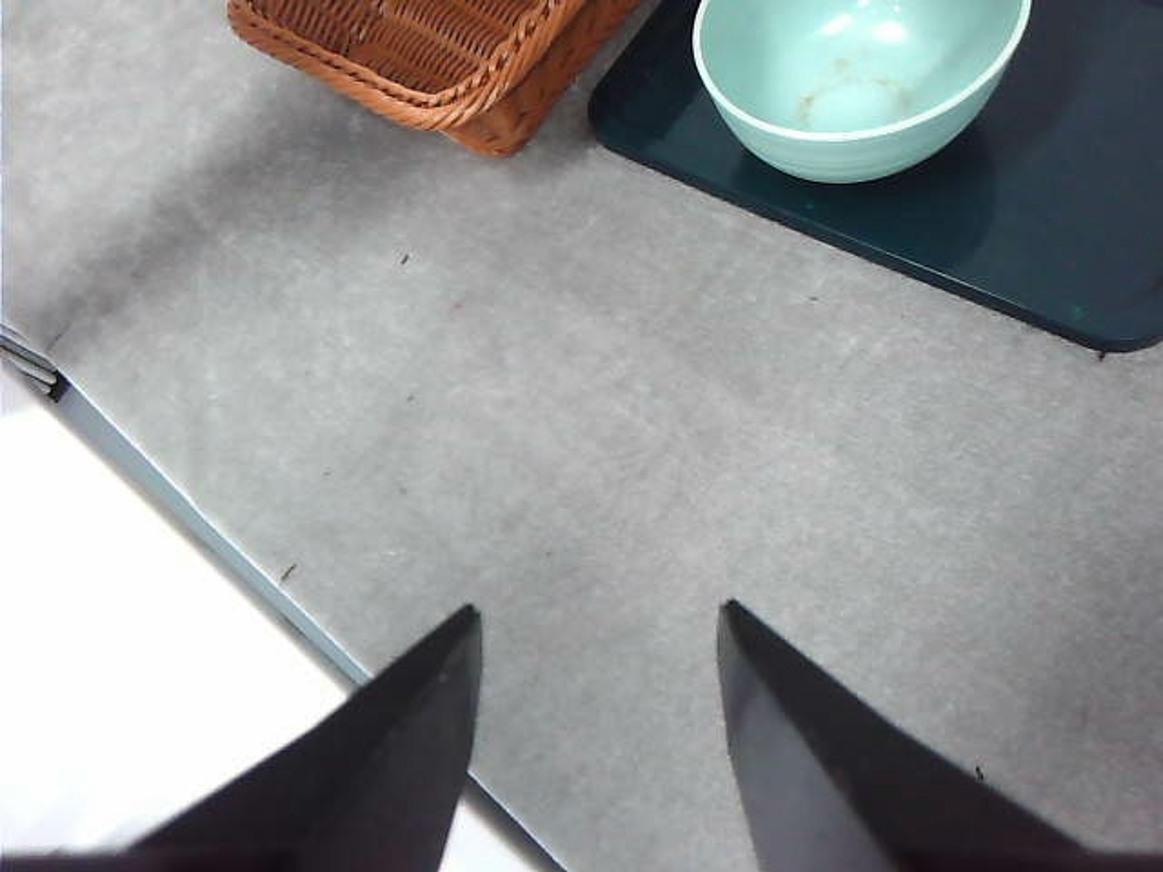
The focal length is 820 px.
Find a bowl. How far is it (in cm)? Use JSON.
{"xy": [854, 82], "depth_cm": 36.1}
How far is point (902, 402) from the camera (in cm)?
30.5
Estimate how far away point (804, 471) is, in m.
0.306
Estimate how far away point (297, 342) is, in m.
0.402
